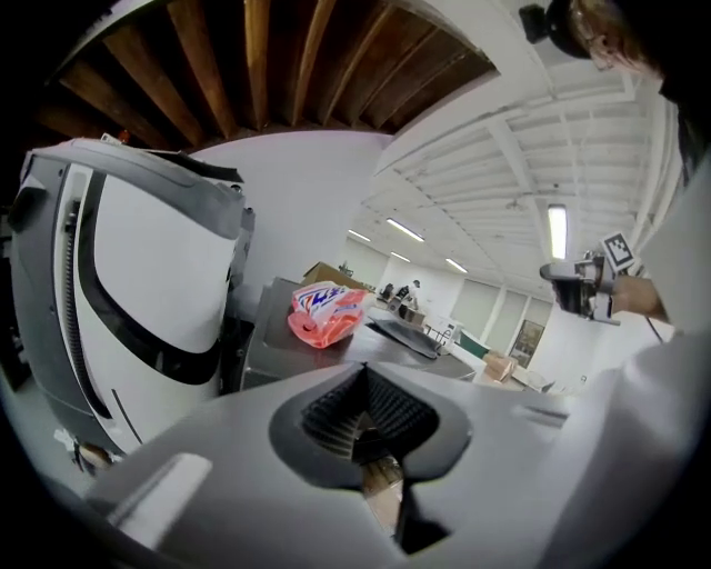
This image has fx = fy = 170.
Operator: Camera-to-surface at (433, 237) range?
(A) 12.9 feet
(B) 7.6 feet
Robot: A
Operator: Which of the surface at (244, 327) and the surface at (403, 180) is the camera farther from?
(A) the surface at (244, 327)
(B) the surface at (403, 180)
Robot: B
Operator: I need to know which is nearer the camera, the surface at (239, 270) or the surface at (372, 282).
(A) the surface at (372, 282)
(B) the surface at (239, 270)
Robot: B
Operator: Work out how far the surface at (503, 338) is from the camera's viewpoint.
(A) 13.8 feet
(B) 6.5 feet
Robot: A
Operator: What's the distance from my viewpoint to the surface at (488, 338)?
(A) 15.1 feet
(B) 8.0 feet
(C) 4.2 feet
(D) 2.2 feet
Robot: A
